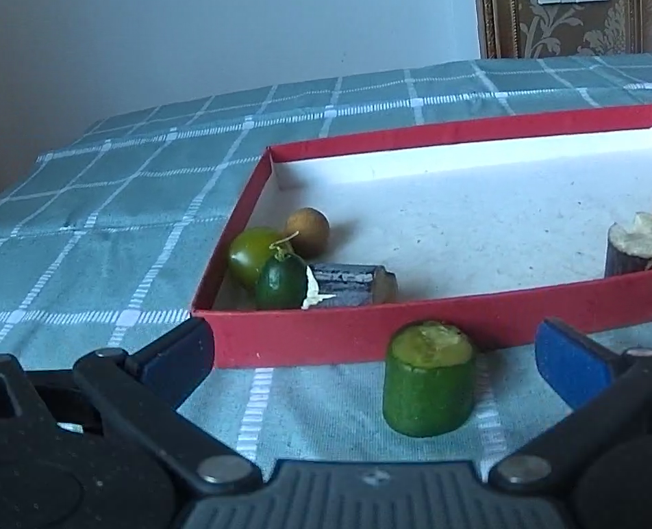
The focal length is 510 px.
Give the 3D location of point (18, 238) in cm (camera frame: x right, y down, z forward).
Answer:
(-26.1, -1.4, 37.5)

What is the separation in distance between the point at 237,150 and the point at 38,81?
1.897 ft

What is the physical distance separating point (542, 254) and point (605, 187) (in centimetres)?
8.8

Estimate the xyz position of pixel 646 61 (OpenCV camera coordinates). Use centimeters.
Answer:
(42.1, -25.9, 53.7)

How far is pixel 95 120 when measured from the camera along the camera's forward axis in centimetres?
82.6

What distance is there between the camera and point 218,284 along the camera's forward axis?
23.6 centimetres

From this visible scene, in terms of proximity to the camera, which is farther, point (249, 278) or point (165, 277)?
point (165, 277)

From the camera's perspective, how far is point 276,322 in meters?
0.194

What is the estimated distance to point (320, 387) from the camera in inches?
8.00

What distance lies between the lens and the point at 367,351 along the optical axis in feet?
0.663

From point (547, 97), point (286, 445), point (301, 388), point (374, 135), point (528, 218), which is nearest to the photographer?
point (286, 445)

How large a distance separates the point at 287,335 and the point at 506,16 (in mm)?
791

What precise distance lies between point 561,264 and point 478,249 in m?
0.045

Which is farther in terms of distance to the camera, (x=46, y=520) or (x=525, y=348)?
(x=525, y=348)

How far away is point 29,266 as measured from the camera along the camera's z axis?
329 mm

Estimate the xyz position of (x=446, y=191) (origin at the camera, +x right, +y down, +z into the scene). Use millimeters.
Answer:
(76, -46, 315)

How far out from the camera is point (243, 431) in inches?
7.44

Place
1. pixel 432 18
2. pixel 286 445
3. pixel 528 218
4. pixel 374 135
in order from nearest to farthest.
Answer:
1. pixel 286 445
2. pixel 528 218
3. pixel 374 135
4. pixel 432 18

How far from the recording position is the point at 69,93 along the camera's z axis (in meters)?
0.794

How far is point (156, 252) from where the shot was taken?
1.050 ft

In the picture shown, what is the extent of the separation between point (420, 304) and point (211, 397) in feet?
0.312

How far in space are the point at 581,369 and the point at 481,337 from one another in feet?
0.277

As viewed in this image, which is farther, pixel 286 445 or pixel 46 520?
pixel 286 445
